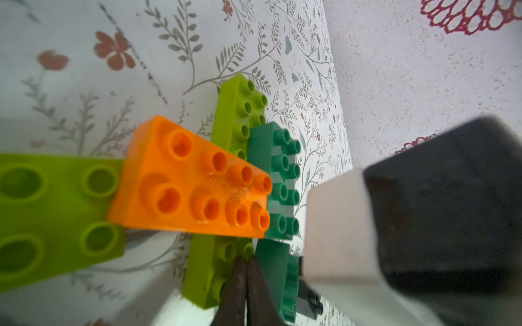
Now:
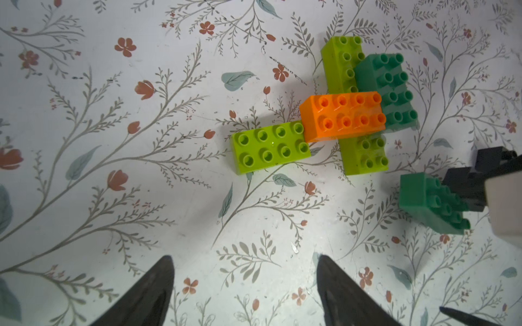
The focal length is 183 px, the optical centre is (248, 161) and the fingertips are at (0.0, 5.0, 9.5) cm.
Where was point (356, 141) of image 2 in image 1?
[217, 239]
